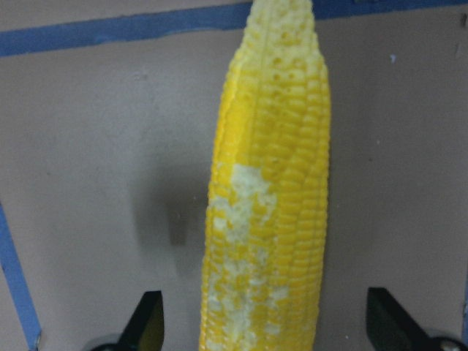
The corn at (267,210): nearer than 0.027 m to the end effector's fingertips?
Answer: No
